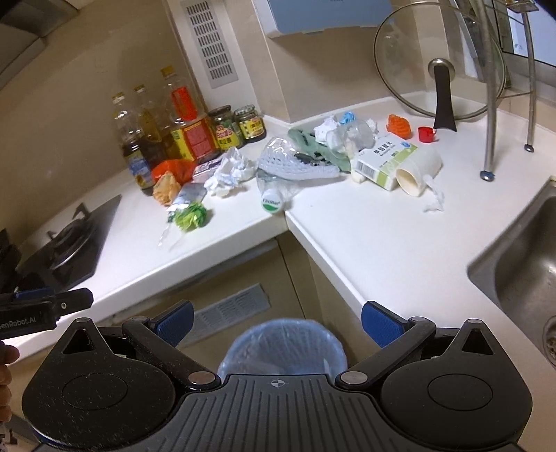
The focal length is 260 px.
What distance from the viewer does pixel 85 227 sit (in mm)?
569

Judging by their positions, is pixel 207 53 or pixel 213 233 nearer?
pixel 213 233

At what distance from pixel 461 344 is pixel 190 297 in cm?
44.3

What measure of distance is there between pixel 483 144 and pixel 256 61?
1.846ft

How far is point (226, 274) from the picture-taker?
0.445 meters

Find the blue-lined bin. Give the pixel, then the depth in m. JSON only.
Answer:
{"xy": [281, 348], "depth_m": 0.555}

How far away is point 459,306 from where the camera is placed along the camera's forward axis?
7.69 inches

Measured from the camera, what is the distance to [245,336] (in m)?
0.519

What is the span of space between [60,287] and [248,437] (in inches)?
24.16

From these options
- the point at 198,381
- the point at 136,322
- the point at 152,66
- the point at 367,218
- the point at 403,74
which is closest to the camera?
the point at 198,381

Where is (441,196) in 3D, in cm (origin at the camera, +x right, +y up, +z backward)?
(23.3, 6.3, -31.1)

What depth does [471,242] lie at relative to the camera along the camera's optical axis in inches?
9.59

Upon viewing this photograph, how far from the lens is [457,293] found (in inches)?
8.11

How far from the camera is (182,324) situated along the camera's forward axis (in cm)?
11.3

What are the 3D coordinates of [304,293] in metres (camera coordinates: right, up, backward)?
(0.062, -0.112, -0.549)

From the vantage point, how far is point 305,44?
0.445 m

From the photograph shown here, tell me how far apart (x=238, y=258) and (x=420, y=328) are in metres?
0.376

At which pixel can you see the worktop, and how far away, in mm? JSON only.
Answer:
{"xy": [364, 229], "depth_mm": 311}

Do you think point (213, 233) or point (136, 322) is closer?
point (136, 322)
